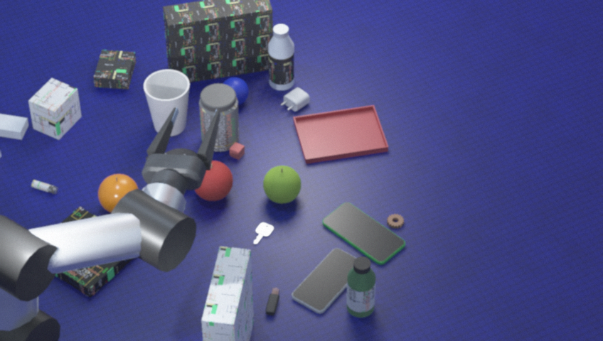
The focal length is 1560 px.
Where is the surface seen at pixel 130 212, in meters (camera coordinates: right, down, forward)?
(-0.275, 0.068, 2.505)

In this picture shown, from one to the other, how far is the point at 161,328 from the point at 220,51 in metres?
0.67

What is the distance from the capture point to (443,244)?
9.525 feet

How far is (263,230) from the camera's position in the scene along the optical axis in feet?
9.60

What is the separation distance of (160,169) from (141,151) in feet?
1.59

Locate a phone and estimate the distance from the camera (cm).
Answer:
[363, 233], 291.2 cm

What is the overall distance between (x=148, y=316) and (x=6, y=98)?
2.151ft

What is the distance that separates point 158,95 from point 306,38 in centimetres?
38.2

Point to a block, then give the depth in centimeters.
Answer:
(237, 150), 304.5 centimeters

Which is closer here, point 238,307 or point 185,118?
point 238,307

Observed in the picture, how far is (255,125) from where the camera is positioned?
10.251 feet

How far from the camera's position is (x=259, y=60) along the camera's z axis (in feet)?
10.54

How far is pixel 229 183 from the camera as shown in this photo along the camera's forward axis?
9.676 ft

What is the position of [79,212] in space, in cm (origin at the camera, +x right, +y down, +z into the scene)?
(-41.6, 7.9, 292.7)

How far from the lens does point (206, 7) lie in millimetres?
3127

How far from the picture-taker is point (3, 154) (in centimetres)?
306.9

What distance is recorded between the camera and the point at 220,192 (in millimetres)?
2943

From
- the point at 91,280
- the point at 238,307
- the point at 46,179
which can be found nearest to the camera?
the point at 238,307
